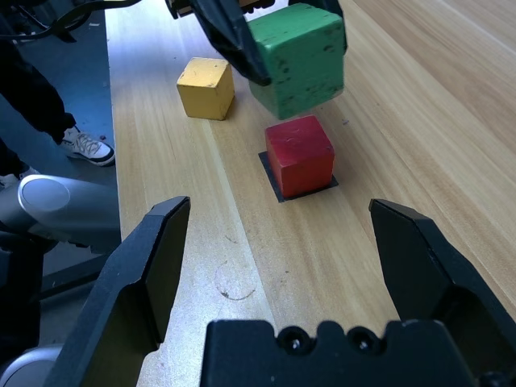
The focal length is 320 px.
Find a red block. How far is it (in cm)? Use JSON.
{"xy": [300, 149], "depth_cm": 22.4}
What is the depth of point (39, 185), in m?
0.410
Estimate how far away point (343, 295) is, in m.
0.201
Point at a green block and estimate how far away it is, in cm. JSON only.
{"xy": [300, 38], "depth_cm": 14.7}
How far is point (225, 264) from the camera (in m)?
0.226
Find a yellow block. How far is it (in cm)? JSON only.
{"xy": [205, 84], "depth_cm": 28.0}
